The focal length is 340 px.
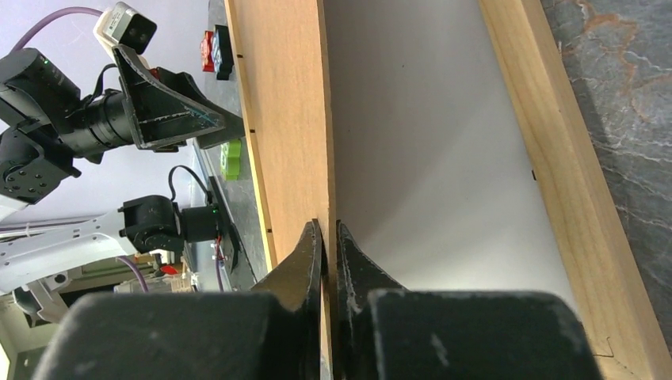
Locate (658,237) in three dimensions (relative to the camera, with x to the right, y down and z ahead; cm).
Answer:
(10.3, 1.5, 10.8)

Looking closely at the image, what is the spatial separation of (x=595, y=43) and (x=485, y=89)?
4.5 centimetres

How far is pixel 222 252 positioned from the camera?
62.4 cm

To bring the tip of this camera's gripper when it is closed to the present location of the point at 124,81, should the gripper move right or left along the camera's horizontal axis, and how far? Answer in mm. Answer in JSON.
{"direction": "left", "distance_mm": 197}

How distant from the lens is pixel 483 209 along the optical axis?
0.165 meters

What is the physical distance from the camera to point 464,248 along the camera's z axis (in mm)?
177

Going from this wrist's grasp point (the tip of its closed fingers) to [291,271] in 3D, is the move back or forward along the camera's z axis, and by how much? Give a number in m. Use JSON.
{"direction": "back", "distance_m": 0.059}

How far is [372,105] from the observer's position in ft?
0.769

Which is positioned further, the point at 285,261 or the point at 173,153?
the point at 173,153

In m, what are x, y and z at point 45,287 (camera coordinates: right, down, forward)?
(-0.584, 0.195, 0.687)

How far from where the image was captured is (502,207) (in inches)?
6.14

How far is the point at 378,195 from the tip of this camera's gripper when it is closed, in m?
0.095

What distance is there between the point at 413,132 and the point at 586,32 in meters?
0.095

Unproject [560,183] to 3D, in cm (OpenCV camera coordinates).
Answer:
(8.6, -0.3, 12.9)

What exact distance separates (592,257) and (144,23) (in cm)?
44.5

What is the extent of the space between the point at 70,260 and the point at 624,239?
2.087 ft

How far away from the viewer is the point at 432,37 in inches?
7.17

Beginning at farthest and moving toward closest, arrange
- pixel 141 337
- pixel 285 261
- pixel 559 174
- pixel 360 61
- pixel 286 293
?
1. pixel 360 61
2. pixel 559 174
3. pixel 285 261
4. pixel 286 293
5. pixel 141 337

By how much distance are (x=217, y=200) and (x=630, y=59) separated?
59.6 centimetres

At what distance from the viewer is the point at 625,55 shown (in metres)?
0.111

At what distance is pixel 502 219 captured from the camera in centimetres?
15.6

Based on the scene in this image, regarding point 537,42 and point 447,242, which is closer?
point 537,42

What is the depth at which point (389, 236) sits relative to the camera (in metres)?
0.231

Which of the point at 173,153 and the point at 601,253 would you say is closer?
the point at 601,253

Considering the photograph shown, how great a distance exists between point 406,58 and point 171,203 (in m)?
0.506

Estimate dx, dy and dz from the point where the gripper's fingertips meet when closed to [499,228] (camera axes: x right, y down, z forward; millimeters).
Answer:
(78, 0, 8)

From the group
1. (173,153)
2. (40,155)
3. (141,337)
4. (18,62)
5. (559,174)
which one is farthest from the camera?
(173,153)
